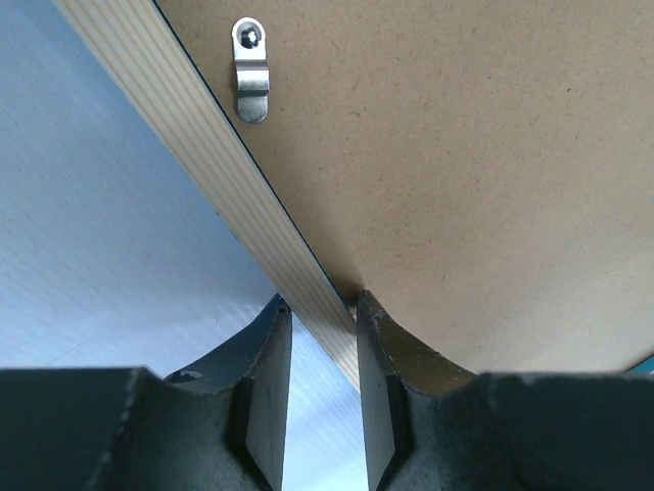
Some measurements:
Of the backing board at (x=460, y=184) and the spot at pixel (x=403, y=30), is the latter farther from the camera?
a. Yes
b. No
b

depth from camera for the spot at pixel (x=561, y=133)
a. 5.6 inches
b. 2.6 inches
a

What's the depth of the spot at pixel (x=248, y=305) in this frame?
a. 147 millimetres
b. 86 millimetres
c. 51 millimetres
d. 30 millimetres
a

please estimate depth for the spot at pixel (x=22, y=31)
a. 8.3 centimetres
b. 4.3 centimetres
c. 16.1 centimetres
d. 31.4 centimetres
a

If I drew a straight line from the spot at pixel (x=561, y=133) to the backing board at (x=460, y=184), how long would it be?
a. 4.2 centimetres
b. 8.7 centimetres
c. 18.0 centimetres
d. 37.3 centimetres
a

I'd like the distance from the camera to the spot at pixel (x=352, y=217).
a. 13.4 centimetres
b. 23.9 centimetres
a

